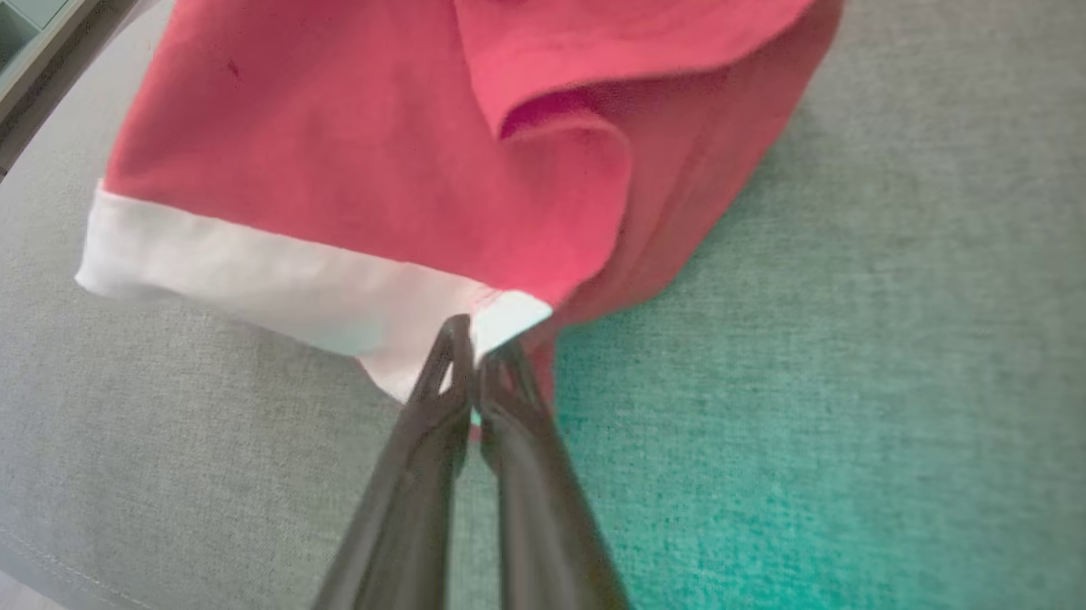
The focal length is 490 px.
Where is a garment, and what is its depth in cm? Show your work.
Location: (350, 121)
Edge pixels: (171, 10), (728, 203)
Apparent span = √((728 - 171)² + (203 - 10)²) = 589 px
Actual span ≈ 12.1 cm
Depth = focal length × actual span / apparent span = 490 × 12.1 / 589 = 10.1 cm
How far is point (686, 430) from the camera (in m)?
0.10
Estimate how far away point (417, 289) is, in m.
0.11
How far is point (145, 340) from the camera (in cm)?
19.6
